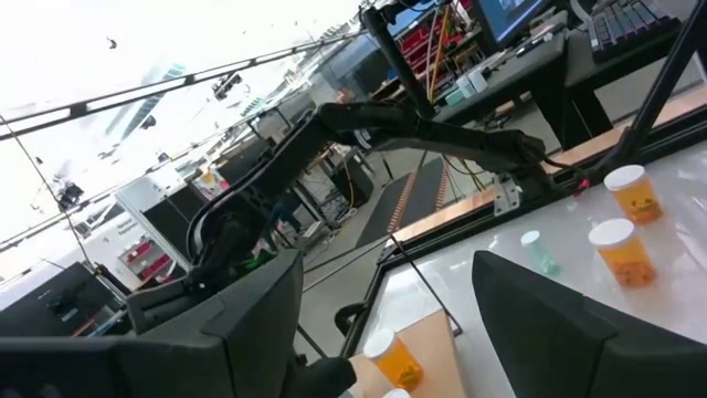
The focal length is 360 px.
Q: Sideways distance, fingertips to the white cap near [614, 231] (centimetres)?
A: Around 27.7 cm to the right.
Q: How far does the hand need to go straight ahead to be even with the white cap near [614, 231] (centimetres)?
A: Estimated 26.6 cm.
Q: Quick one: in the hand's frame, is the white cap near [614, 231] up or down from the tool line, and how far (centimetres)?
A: The TCP, moving up or down in the end effector's frame to center on the white cap near [614, 231], needs to go 11.1 cm down.
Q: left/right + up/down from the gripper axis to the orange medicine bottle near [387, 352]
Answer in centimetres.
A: Shift 2.4 cm to the right and 24.6 cm down.
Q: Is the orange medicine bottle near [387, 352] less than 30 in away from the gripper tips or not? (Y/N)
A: Y
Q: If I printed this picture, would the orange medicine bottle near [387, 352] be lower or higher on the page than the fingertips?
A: In the picture, the orange medicine bottle near [387, 352] appears lower than the fingertips.
